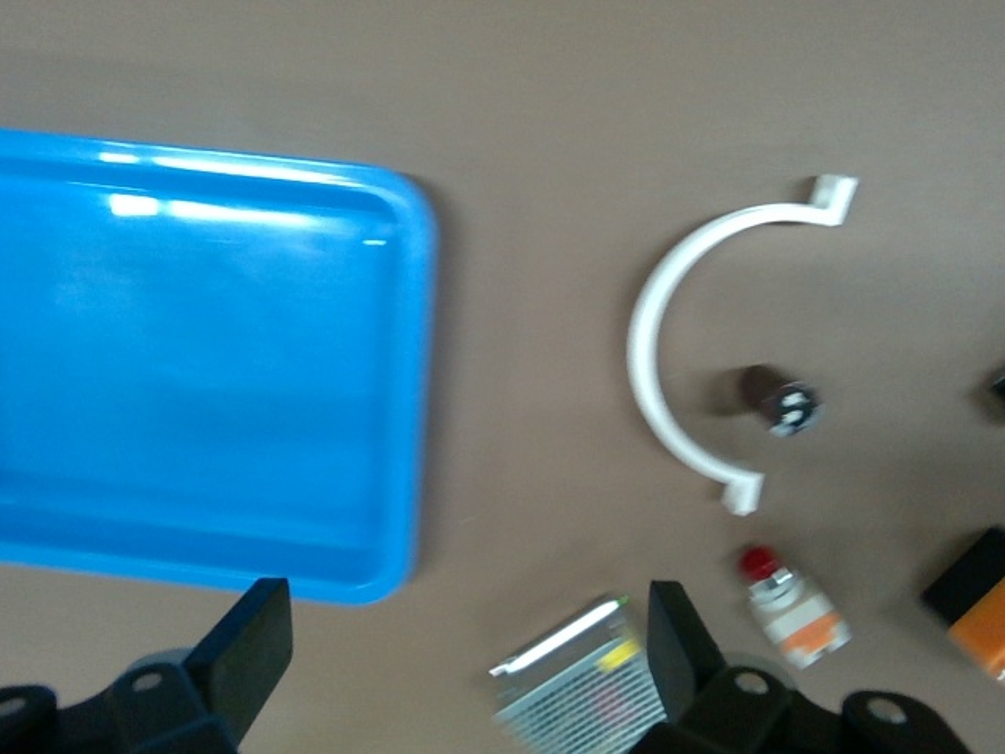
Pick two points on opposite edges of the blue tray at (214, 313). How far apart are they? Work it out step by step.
Real size ≈ 26.7 cm
Edge pixels: (183, 582), (225, 152)
Size in pixels = √((225 − 183)² + (582 − 152)²) = 432 px
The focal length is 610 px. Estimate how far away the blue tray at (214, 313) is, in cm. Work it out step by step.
Depth = focal length × real size ÷ size in pixels = 610 × 26.7 ÷ 432 = 37.7 cm
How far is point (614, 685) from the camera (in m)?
0.385
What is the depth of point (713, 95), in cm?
33.2
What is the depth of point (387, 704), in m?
0.439
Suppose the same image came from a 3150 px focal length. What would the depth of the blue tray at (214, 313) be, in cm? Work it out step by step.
Depth = focal length × real size ÷ size in pixels = 3150 × 26.7 ÷ 432 = 194.7 cm
